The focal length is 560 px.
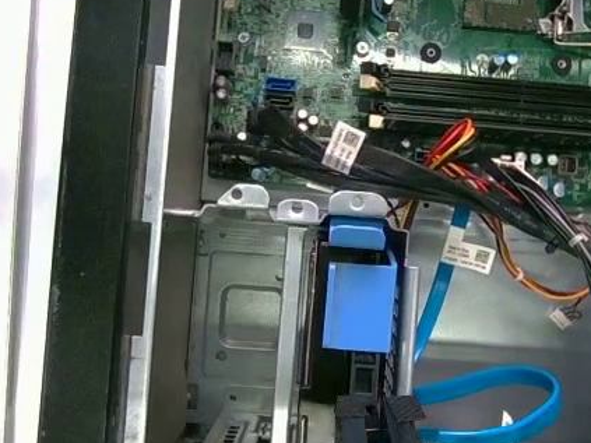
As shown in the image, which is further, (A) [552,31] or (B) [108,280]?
(A) [552,31]

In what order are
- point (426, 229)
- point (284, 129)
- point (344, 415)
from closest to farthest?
point (344, 415), point (284, 129), point (426, 229)

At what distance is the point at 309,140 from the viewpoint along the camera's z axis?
0.243 metres

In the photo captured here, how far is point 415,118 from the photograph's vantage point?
0.973ft

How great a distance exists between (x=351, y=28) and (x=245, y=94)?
7.0 cm

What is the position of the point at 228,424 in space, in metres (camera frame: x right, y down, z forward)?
(-0.036, 0.111, 0.310)

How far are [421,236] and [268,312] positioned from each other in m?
0.098

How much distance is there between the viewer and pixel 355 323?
0.168m

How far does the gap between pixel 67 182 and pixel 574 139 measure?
254 mm

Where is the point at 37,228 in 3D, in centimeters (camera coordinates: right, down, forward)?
(-15.2, 0.4, 33.8)

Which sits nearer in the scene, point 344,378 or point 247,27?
point 344,378

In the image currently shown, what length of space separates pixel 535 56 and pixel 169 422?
0.274 metres

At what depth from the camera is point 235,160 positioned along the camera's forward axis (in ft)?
1.005

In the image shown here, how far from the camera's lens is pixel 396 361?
0.177m

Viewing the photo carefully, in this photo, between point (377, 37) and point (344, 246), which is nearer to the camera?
point (344, 246)

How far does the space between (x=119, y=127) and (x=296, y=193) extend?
169 millimetres

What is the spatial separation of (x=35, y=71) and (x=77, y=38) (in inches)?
8.23

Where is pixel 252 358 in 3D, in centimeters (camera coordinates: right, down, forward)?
(-2.4, 7.9, 32.5)

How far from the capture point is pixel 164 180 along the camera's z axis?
0.161 m

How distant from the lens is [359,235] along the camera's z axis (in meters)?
0.164

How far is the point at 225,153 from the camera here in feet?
0.906

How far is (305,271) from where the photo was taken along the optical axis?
17.5cm

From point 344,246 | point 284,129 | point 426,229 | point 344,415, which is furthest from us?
point 426,229
